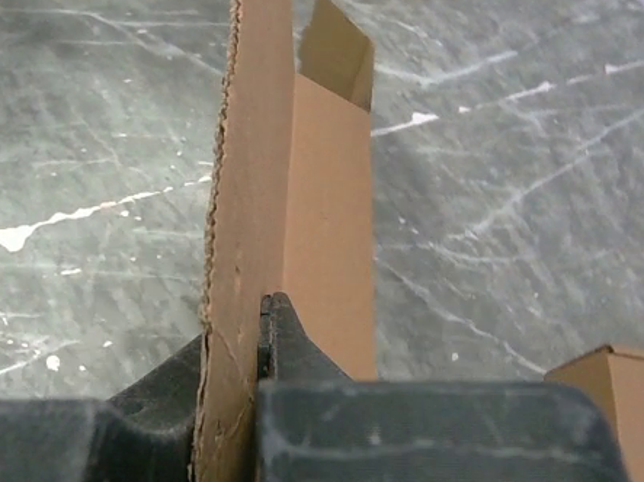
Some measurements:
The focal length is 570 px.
(1) Could you estimate how far the surface at 384,248 is from the camera?
A: 23.8 inches
B: 14.5 inches
C: 64.5 inches
D: 39.2 inches
Solution: B: 14.5 inches
(2) Could you estimate how far the surface at 121,264 is from the camera?
A: 2.9 inches
B: 6.1 inches
C: 12.8 inches
Solution: C: 12.8 inches
(3) Could you estimate how far the surface at 86,106 is from the camera?
A: 28.9 inches
B: 14.6 inches
C: 7.3 inches
Solution: B: 14.6 inches
(4) Could you estimate how far the surface at 369,18 is from the camera?
A: 18.3 inches
B: 11.2 inches
C: 6.8 inches
Solution: A: 18.3 inches
(5) Could you estimate how far the surface at 170,344 is from the camera?
A: 12.3 inches
B: 5.4 inches
C: 8.2 inches
Solution: A: 12.3 inches
